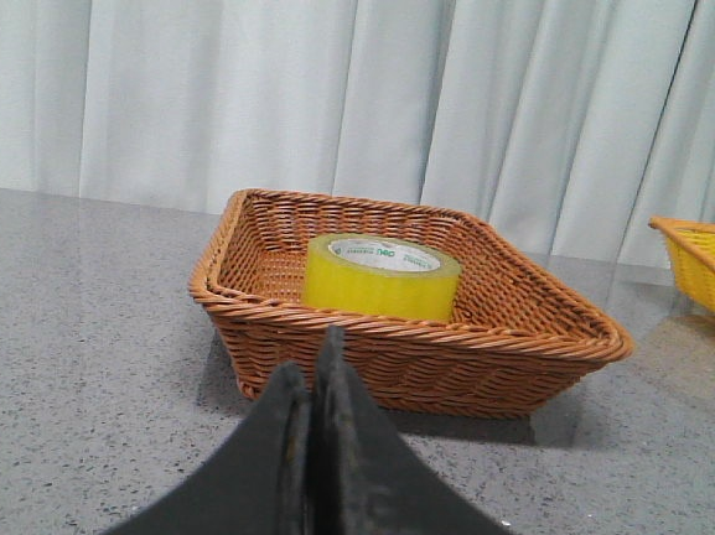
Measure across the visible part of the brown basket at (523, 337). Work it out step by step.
Actual span ≈ 24.1 cm
Edge pixels: (189, 287), (619, 324)
Span in the image = √((619 - 189)² + (324 - 287)²) = 432 px
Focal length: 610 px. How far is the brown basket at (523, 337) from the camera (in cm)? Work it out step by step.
Depth = focal length × actual span / span in the image = 610 × 24.1 / 432 = 34.0 cm
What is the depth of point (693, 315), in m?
0.63
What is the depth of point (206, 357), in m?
0.39
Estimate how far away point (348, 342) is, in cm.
30.8
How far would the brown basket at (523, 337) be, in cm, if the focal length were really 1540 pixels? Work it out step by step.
Depth = focal length × actual span / span in the image = 1540 × 24.1 / 432 = 85.9 cm
